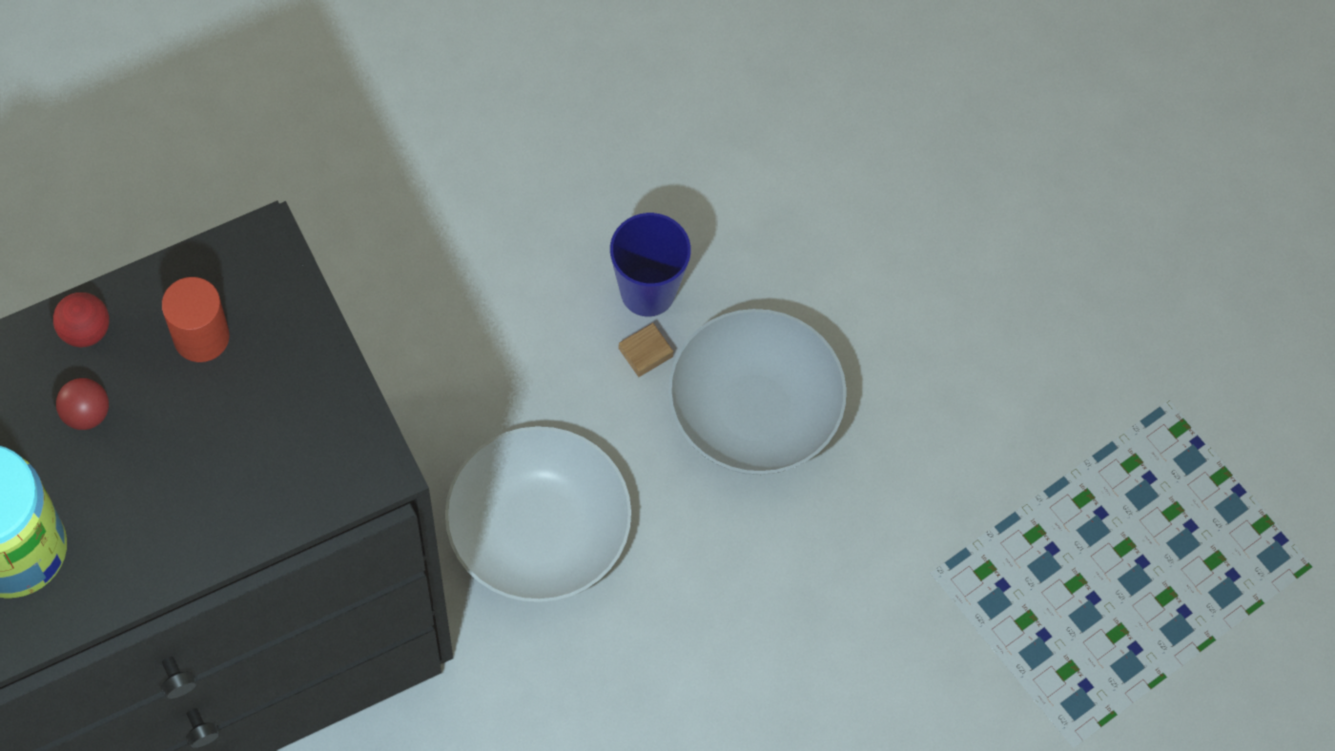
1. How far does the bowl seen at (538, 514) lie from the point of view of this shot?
2.65 m
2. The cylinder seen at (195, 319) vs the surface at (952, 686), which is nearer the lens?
the cylinder seen at (195, 319)
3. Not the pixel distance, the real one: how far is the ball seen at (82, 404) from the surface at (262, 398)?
0.14 m
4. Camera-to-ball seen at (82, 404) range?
2.15 m
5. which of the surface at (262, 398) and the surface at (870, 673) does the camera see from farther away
the surface at (870, 673)
